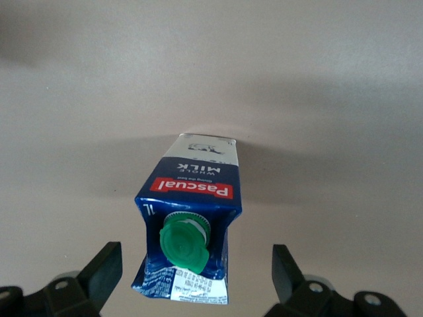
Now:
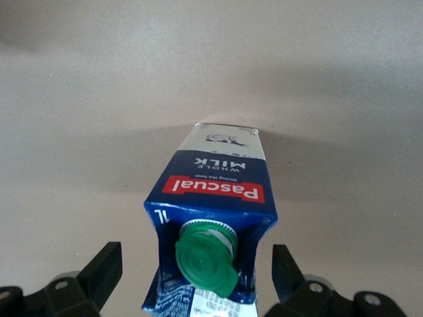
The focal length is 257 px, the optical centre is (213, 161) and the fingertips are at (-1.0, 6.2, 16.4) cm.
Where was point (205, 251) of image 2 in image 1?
[184, 236]
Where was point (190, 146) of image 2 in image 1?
[174, 154]
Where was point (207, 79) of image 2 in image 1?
[190, 95]
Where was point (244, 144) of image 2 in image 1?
[221, 153]
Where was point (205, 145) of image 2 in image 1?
[187, 153]
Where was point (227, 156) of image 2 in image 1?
[205, 162]
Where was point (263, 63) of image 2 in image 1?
[240, 81]
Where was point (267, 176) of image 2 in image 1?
[238, 178]
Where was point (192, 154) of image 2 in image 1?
[175, 160]
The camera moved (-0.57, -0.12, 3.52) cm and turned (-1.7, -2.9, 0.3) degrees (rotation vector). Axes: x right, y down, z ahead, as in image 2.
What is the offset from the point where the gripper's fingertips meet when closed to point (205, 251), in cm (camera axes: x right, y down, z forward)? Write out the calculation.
Same point in image 1: (184, 236)
Lens distortion: small
With the camera's turn undone = (184, 236) rotated by (1.7, 2.9, -0.3) degrees = (198, 228)
Shift in y = 228 - 251 = -23 px
Pixels from centre = 228 - 161 = 67 px
Depth = (focal length * move down - pixels from centre * move ahead) / shift = (257 * (-0.12) - 67 * 3.52) / (-23) = (-30.84 - 235.84) / (-23) = -266.68 / (-23) = 11.6 cm
Right of the camera = (x - centre x) * depth / focal length = (205 - 213) * 11.6 / 257 = -0.4 cm
Down from the camera = (y - centre y) * depth / focal length = (251 - 161) * 11.6 / 257 = 4.1 cm
From the fingertips = (right, down, depth) - fingertips = (-0.4, 4.1, 11.6) - (-1.0, 6.2, 16.4) = (0.6, -2.1, -4.8) cm
Would closing now pinch that exact spot? no
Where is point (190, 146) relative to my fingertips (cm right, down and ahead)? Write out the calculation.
Same point in image 1: (174, 154)
Lens distortion: small
With the camera's turn undone = (174, 154) rotated by (1.7, 2.9, -0.3) degrees = (187, 147)
Shift in x = 187 - 190 = -3 px, too small to triangulate
Depth by eye: about 20.9 cm
Right of the camera = (x - centre x) * depth / focal length = (190 - 213) * 20.9 / 257 = -1.9 cm
Down from the camera = (y - centre y) * depth / focal length = (146 - 161) * 20.9 / 257 = -1.2 cm
From the fingertips = (right, down, depth) - fingertips = (-1.9, -1.2, 20.9) - (-1.0, 6.2, 16.4) = (-0.9, -7.4, 4.5) cm
Would closing now pinch that exact spot? no
